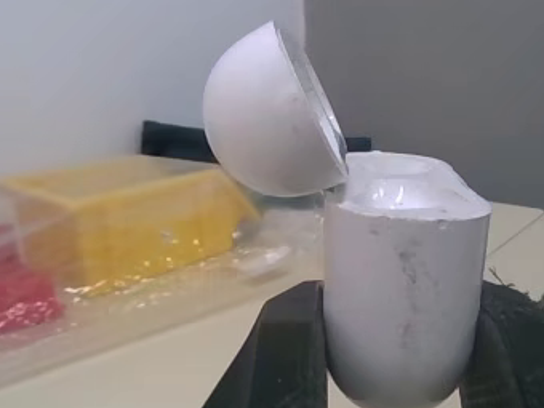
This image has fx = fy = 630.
[request] Between point (135,280) and the open case at (404,255), what's closest to the camera? Answer in JSON.
[reply] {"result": "open case at (404,255)"}
[request] Between point (357,356) and point (36,357), what's closest to the camera? Answer in JSON.
[reply] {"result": "point (357,356)"}
[request] Quick one: depth of point (474,292) in inches? Answer in JSON.
[reply] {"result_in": 3.0}
